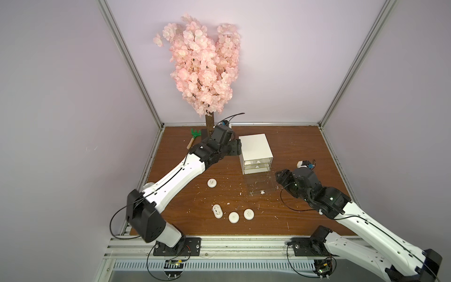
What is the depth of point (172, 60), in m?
0.727
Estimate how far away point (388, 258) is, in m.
0.429
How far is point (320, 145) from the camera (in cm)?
111.5
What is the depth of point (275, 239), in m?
0.781
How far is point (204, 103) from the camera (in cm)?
74.5
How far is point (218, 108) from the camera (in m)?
0.908
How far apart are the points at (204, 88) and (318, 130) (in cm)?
88.9
